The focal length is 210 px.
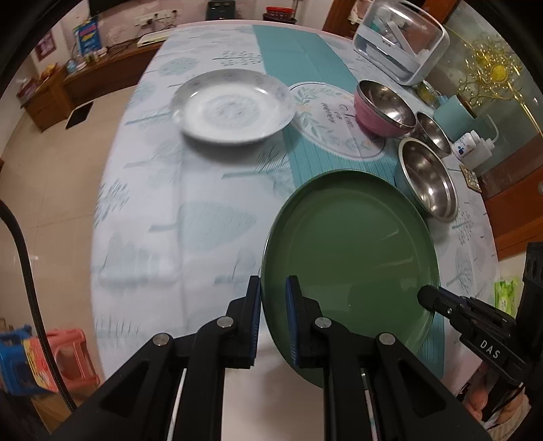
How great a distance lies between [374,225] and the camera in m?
0.167

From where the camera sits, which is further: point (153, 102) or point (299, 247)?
point (153, 102)

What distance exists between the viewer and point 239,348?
0.227 feet

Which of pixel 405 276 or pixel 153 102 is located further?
pixel 153 102

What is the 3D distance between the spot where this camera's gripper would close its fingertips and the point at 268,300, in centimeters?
1.2

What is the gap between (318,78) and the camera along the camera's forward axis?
34.3 cm

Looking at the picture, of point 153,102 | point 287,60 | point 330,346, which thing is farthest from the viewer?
point 287,60

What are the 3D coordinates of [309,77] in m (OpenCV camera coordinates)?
(0.080, -0.312, 0.338)

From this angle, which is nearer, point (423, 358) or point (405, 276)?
point (405, 276)

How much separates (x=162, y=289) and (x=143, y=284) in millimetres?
22

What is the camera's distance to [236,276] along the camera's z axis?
20.5 cm

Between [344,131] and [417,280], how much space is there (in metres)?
0.252

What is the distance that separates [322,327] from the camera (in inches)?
2.96

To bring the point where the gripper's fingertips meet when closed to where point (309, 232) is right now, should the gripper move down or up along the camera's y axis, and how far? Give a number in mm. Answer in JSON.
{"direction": "up", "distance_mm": 33}

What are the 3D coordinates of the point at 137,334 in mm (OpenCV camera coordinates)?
(-139, 110, 165)

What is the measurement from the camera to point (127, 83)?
1.131 m

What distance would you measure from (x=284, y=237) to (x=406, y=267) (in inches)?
4.96

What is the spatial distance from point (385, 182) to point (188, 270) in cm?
20.9

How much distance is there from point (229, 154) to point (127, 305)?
21.4cm

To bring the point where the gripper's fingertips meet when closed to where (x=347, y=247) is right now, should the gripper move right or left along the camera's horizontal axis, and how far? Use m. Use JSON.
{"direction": "right", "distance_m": 0.060}

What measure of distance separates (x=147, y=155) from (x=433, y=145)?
471 millimetres

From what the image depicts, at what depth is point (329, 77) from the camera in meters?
0.354

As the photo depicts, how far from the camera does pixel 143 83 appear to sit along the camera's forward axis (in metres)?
0.269

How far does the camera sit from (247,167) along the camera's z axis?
0.245 meters

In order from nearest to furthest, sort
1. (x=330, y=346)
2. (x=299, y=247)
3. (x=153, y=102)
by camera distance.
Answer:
1. (x=330, y=346)
2. (x=299, y=247)
3. (x=153, y=102)

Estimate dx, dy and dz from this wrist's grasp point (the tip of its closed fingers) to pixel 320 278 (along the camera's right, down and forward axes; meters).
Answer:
(0.036, 0.000, 0.013)

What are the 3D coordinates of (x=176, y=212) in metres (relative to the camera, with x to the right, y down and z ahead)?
(-0.103, -0.019, 0.213)
